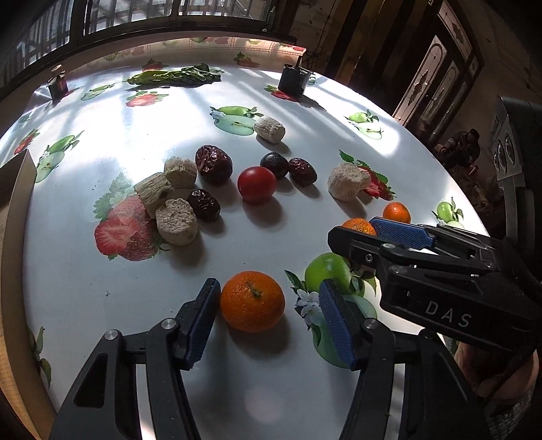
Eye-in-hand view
Comparing how far the orange near (x=252, y=301) and the tomato near (x=256, y=183) are from the camera, the nearer is the orange.
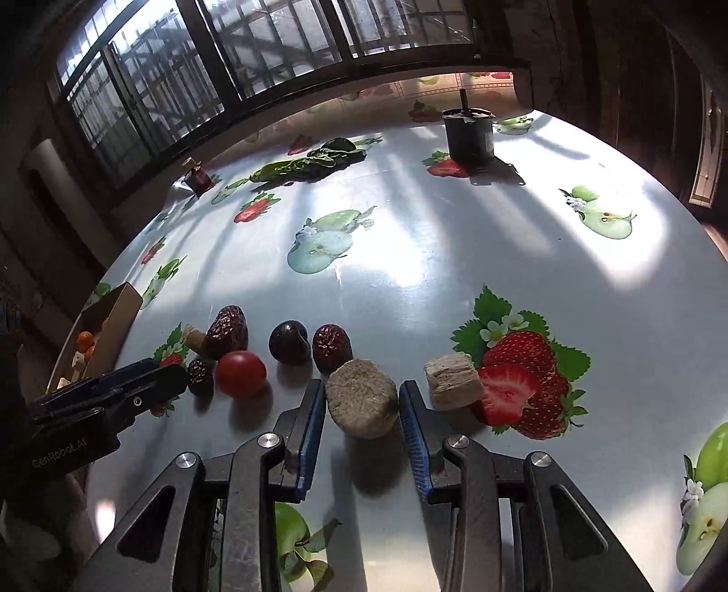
Comparing how far the point at (x=535, y=399) and the point at (x=498, y=247) are from the camera, the nearer is the point at (x=535, y=399).
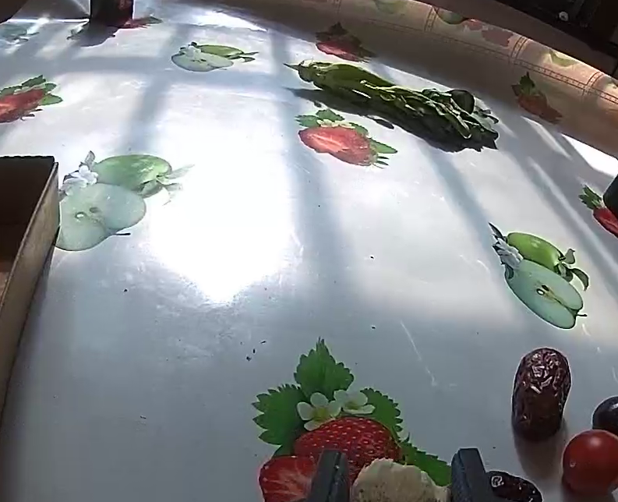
Comparing how far the dark plum near (x=617, y=418) and the cherry tomato near (x=594, y=461) are from the camera, the nearer is the cherry tomato.
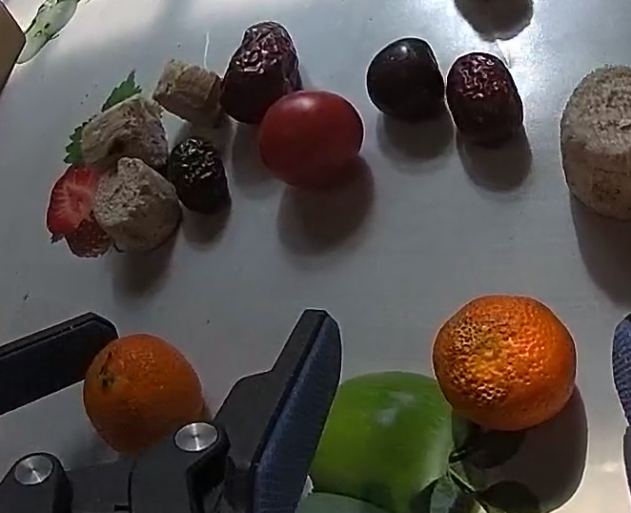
Comparing how far the point at (x=559, y=37) and the point at (x=238, y=412) are from the camera, the nearer is the point at (x=238, y=412).
